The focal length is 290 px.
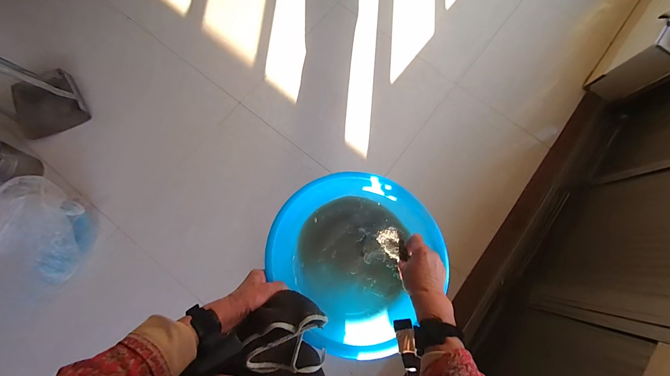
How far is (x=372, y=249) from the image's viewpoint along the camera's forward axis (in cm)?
71.4

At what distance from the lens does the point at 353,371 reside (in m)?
1.234

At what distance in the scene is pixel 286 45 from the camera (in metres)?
1.626

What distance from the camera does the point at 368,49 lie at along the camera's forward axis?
1628mm

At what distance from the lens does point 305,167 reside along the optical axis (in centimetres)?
145.2

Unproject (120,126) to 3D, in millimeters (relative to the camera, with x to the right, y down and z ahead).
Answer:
(-1163, -336, 1561)

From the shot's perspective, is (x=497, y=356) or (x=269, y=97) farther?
(x=269, y=97)

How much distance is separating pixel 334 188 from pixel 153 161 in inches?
52.02

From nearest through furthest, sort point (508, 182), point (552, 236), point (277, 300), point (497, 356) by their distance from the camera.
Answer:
point (277, 300) → point (497, 356) → point (552, 236) → point (508, 182)

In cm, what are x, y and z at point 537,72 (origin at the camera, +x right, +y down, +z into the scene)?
(145.2, -83.1, 206.6)

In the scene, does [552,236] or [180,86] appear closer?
[552,236]

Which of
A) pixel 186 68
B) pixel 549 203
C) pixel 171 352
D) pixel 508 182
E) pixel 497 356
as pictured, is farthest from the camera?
pixel 508 182

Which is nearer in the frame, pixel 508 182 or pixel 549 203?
pixel 549 203

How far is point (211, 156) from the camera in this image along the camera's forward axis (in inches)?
62.46

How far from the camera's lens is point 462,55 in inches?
62.46

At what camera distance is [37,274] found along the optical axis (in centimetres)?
130.7

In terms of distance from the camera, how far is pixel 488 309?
1.269 metres

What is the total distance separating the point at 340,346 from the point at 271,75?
141.8 centimetres

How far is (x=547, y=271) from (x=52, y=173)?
2334mm

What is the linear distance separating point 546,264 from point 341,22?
1.598m

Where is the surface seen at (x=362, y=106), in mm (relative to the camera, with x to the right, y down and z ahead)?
(148, -438, 1538)

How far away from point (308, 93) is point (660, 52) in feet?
5.370

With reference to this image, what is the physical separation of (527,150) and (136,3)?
2617 millimetres
